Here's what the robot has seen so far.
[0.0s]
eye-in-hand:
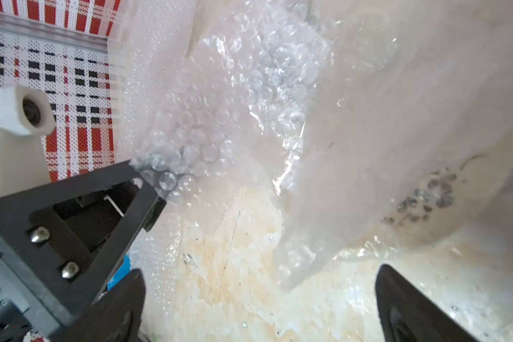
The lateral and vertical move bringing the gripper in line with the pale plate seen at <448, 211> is 93 mm right and 10 mm up.
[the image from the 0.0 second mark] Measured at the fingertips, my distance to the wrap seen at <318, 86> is 97 mm.
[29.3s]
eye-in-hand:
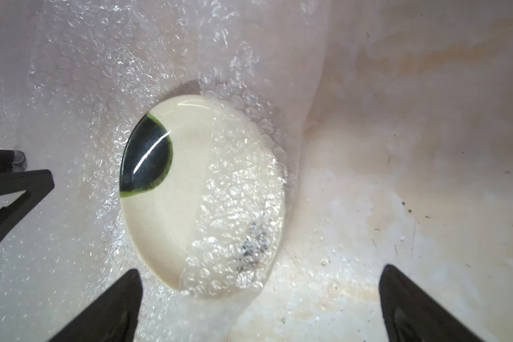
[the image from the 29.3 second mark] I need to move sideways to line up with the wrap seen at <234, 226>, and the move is 18 mm left.
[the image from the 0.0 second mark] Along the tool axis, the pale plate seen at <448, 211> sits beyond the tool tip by 29 mm.
